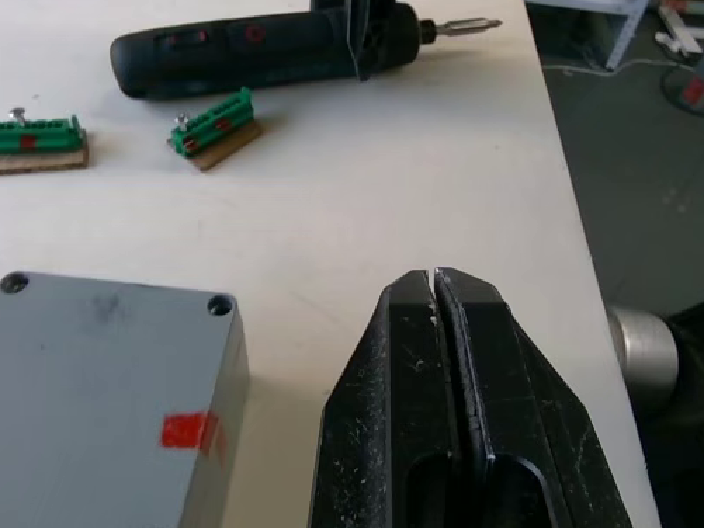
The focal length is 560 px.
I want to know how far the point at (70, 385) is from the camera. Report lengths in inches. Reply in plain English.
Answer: I'd say 6.1 inches.
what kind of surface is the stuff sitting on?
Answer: A plain white or off-white tabletop.
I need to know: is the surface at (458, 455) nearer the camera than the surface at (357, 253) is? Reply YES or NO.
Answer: YES
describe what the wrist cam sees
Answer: Black gripper jaws point into a pale tabletop from the bottom of the frame, with a grey box marked in red at the lower left. Two green connector-like parts on brown backing pieces sit further up, near a black power screwdriver with a bit fitted. Past the table's right edge there's a dark floor with some cables and a silver cylindrical object.
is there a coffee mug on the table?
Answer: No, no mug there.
